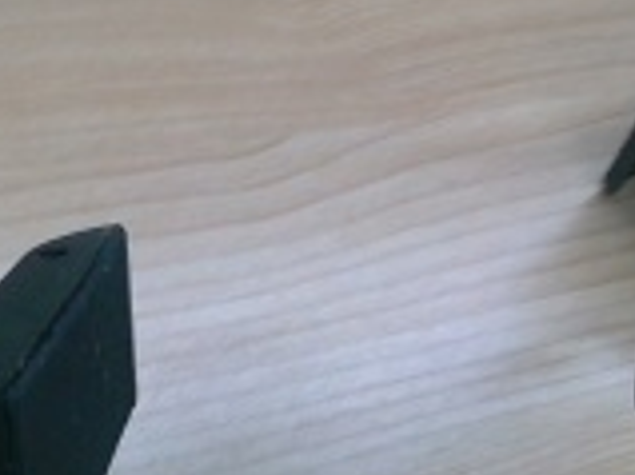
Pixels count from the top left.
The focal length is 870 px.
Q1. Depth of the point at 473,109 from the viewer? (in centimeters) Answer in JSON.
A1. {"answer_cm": 22.7}

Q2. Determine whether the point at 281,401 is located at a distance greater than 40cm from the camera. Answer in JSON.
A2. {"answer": false}

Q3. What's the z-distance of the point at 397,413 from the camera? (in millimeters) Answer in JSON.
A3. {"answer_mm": 178}

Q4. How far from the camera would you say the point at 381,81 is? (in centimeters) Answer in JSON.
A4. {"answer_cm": 22.9}

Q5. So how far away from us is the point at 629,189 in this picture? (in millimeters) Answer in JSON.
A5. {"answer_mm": 219}

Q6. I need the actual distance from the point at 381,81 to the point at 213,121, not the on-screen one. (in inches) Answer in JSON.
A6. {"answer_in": 1.8}

